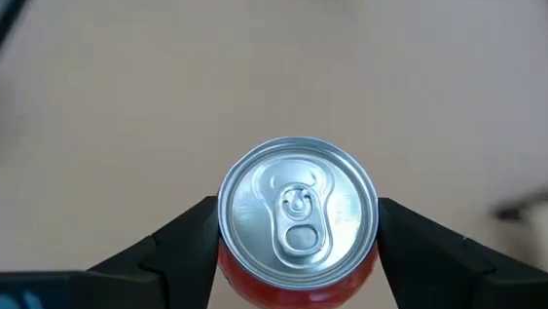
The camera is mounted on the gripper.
What is the depth value of the spot at pixel (x=505, y=142)? No need to be exact.
Answer: 0.37 metres
Guess how far the spot at pixel (x=217, y=78) is from the lens. No need to be exact.
Answer: 0.35 metres
What is the true 3D distance from the spot at pixel (x=72, y=144) to the spot at pixel (x=505, y=142)? No need to be exact.
Answer: 0.46 metres
I want the depth gap: how far behind the spot at pixel (x=275, y=162) is the spot at pixel (x=72, y=144)? No need to be exact.
Answer: 0.17 metres
Tell me if the spot at pixel (x=308, y=37) is beyond 0.7 metres from the camera. Return a boolean.
Answer: false
Straight-line distance, the spot at pixel (x=217, y=78) to the spot at pixel (x=190, y=78)? No need to be exact.
Answer: 0.03 metres
How far are the spot at pixel (x=308, y=37) and the spot at pixel (x=331, y=91) from each other? No need to be exact.
Answer: 0.08 metres
what depth is the spot at pixel (x=190, y=78) at
No need to be exact.
Answer: 0.34 metres
